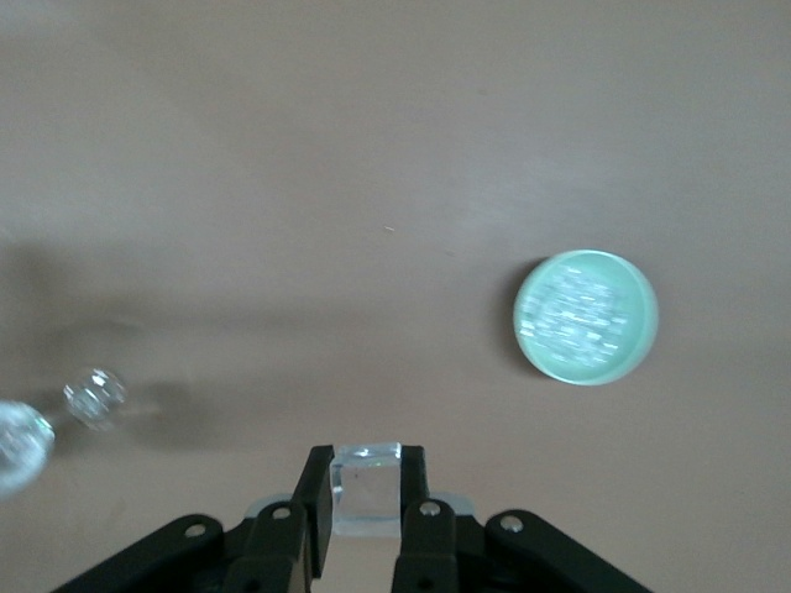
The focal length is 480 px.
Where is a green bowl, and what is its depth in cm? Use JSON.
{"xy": [586, 315], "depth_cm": 49.9}
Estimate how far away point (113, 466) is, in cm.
54.8
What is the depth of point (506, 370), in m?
0.530
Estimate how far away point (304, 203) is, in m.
0.516
